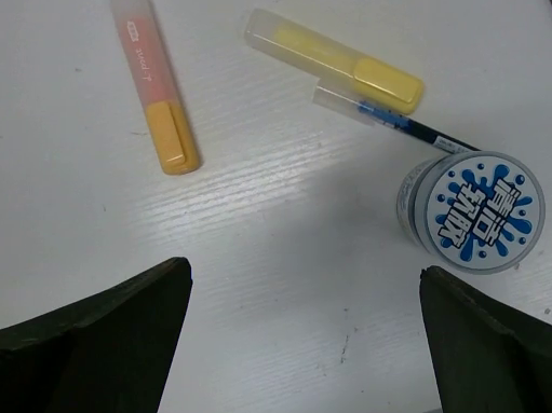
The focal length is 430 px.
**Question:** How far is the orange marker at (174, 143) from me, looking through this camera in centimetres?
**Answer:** Roughly 26.6 centimetres from the viewpoint.

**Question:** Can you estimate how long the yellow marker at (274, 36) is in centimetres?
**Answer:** It's 11.8 centimetres long.

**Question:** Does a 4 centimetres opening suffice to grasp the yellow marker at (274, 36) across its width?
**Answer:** Yes

